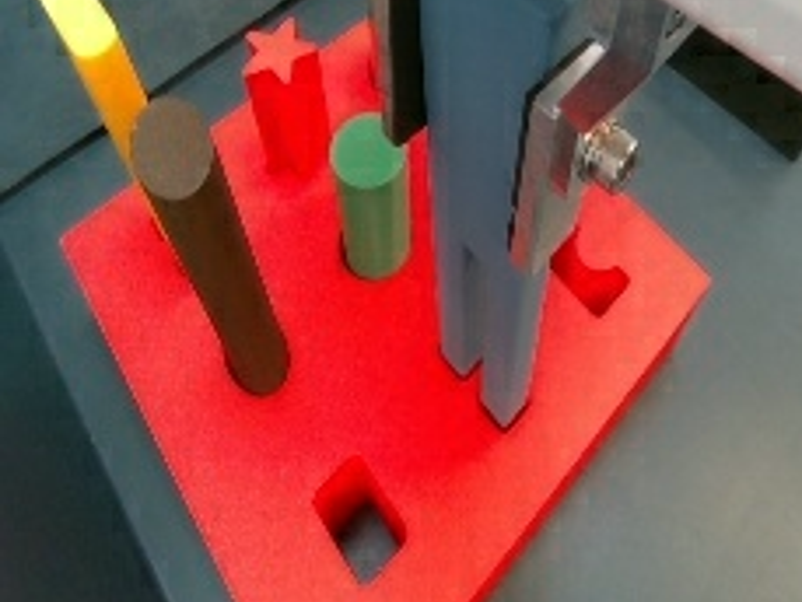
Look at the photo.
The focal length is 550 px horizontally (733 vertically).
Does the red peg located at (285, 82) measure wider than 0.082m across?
no

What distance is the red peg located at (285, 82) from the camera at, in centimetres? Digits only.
24.9

